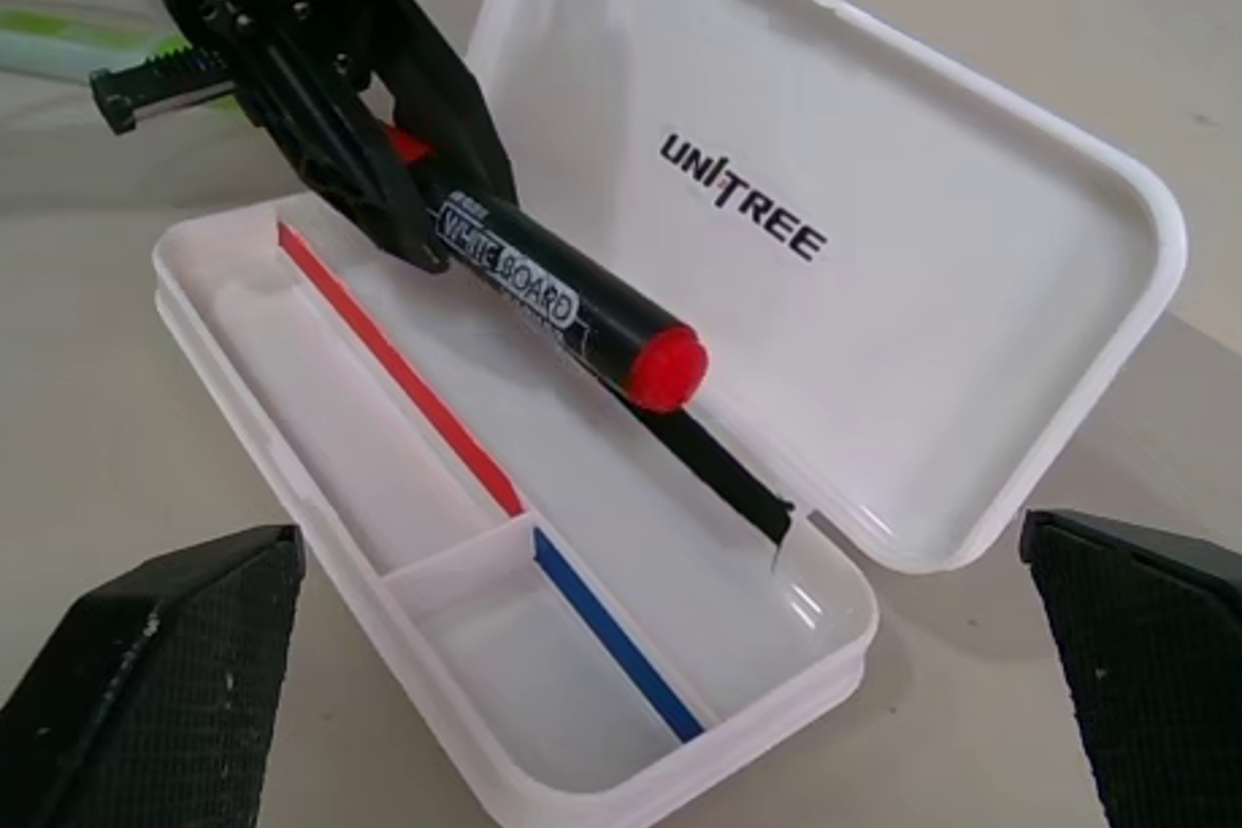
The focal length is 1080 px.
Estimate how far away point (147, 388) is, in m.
0.26
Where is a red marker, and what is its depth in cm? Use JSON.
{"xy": [642, 353], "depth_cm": 20.2}
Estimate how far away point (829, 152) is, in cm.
20.8
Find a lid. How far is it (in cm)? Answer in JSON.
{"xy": [913, 266], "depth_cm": 19.8}
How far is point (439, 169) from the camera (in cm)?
24.5
